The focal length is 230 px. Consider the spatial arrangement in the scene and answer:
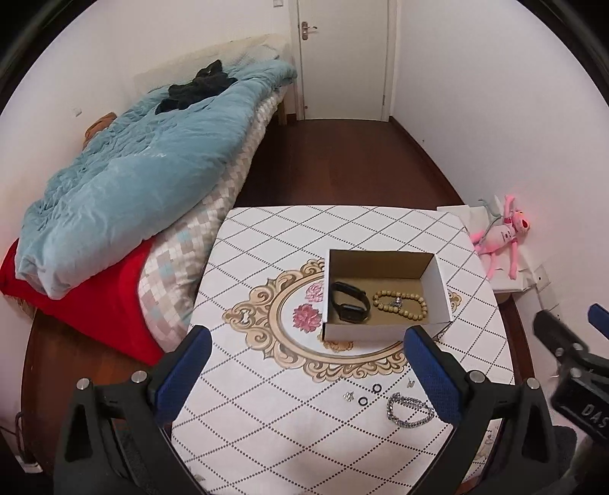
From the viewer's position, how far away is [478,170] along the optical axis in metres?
0.875

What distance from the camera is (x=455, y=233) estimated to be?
0.450 metres

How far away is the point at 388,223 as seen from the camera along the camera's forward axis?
473 mm

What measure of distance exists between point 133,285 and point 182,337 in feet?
0.441

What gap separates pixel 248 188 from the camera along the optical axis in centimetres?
131.0

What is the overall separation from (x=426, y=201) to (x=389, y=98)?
4.441 ft

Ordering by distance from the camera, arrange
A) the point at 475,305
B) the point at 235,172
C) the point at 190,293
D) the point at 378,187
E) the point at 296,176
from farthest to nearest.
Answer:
the point at 296,176 → the point at 378,187 → the point at 235,172 → the point at 190,293 → the point at 475,305

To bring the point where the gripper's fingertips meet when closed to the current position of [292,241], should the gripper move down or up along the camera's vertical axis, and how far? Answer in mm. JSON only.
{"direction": "up", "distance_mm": 69}

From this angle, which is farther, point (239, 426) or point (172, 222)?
point (172, 222)

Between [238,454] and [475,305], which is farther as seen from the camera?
[475,305]

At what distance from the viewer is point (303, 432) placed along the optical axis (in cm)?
24.8

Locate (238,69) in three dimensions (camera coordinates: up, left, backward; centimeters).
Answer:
(145.2, 51.9, -130.6)

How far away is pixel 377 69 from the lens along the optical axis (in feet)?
5.075

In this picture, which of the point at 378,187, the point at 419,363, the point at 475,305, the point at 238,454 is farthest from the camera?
the point at 378,187

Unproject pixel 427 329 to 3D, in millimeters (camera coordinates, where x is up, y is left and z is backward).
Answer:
(-96, -166, -279)

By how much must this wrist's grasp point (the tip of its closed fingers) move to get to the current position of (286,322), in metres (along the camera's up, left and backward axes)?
(-0.064, 0.030, -0.220)

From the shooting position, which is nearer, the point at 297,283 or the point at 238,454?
the point at 238,454

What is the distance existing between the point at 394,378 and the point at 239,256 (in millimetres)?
342

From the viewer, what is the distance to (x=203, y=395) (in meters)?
0.277

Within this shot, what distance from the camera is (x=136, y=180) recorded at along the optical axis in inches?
14.41

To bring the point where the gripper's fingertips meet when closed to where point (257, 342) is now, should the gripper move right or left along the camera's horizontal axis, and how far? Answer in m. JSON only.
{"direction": "left", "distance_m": 0.073}

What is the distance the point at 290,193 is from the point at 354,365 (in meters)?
1.098

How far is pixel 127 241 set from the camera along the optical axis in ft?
1.125

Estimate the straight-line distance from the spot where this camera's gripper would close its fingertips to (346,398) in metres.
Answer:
0.219

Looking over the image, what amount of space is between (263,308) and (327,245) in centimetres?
17.1

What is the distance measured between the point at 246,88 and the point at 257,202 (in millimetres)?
625

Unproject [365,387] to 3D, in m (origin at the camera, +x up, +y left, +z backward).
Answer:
(-0.179, -0.082, -0.283)
